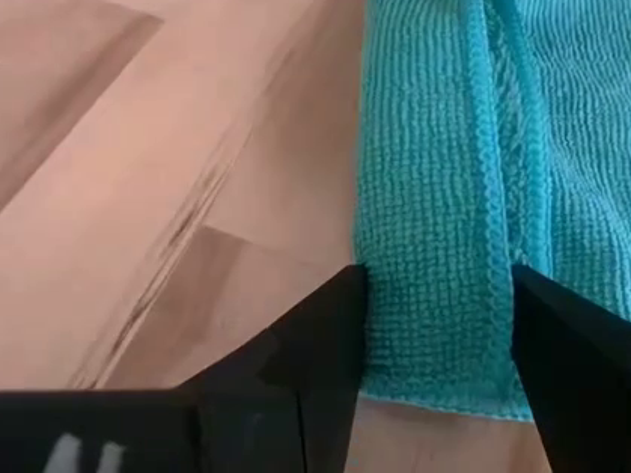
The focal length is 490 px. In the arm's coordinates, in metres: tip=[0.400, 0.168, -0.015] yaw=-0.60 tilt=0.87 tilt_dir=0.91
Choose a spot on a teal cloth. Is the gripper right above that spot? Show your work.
Teal cloth: at (615, 136)
Where the gripper would land: (434, 286)
Error right in the image ≈ 0.050 m
Error up in the image ≈ 0.042 m
Image right, in the arm's axes = (cos(yaw), sin(yaw)) = (cos(-0.60), sin(-0.60)) = (0.825, -0.565)
Image up, in the arm's axes = (-sin(yaw), cos(yaw)) = (0.565, 0.825)
Move = error right · image right + error up · image up = 0.050 · (0.825, -0.565) + 0.042 · (0.565, 0.825) = (0.065, 0.006) m
Goal = tip + move = (0.400, 0.168) + (0.065, 0.006) = (0.465, 0.174) m
Length of the move = √(0.065² + 0.006²) = 0.065 m
Lined up (within 0.02 m)? 0.065 ≥ 0.02, so no
